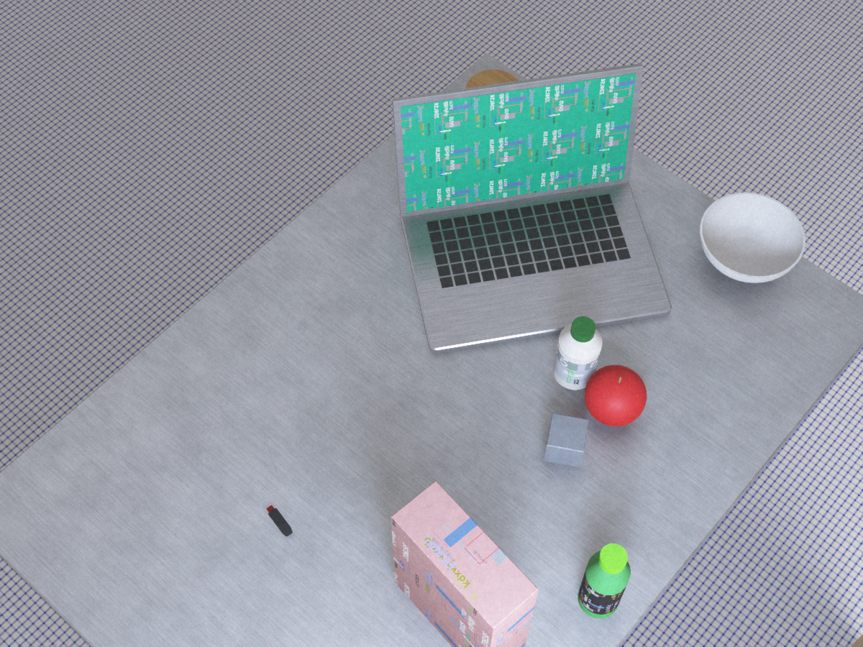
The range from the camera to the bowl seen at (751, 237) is 1.72 meters.
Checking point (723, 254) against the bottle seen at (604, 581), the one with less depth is the bottle seen at (604, 581).
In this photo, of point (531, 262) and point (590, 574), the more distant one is point (531, 262).
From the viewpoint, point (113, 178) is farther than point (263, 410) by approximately 1.37 meters.
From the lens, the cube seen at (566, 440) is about 1.51 meters away.
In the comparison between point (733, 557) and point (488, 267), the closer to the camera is point (488, 267).
